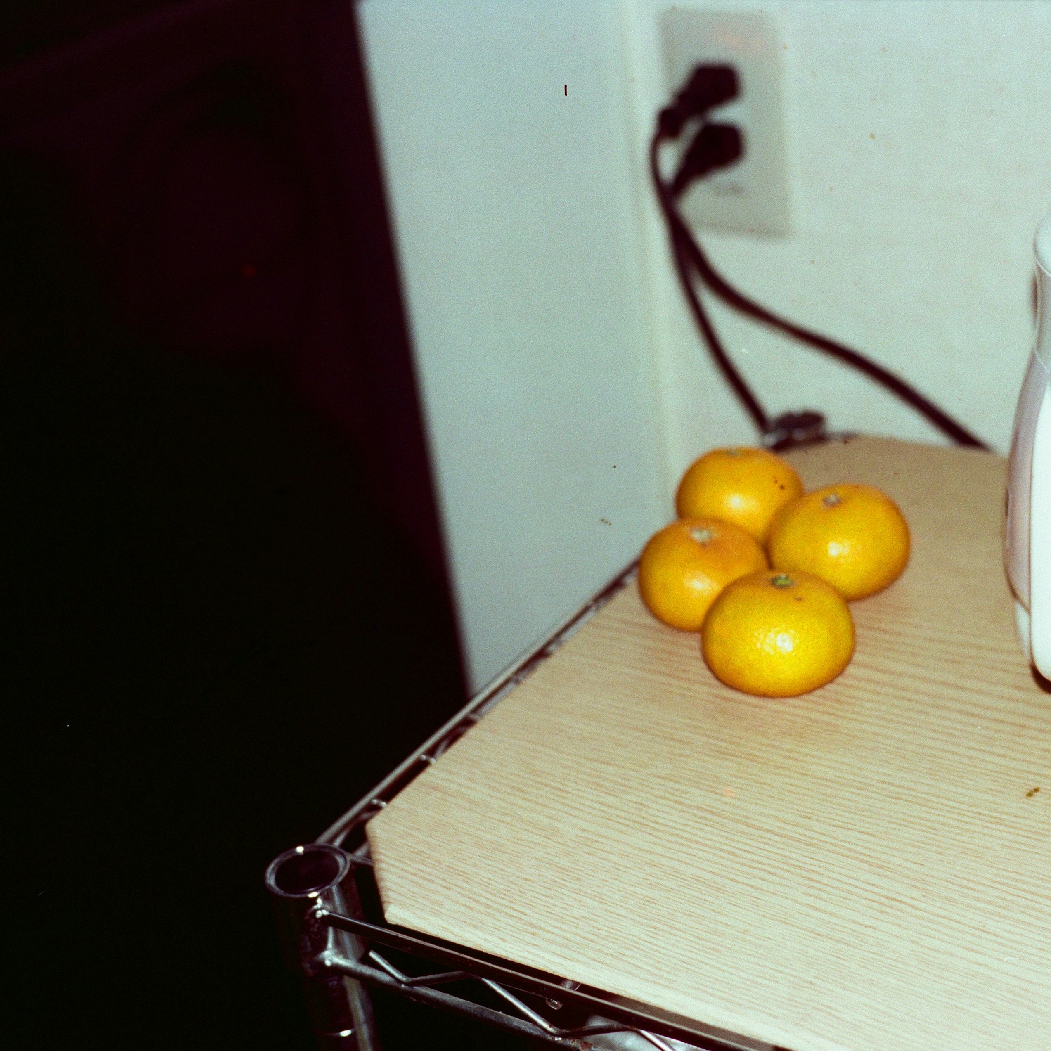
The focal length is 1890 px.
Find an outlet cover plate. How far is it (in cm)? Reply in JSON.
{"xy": [749, 111], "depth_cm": 102.5}
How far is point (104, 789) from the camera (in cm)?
99.2
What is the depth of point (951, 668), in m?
0.83
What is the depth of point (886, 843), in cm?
73.4
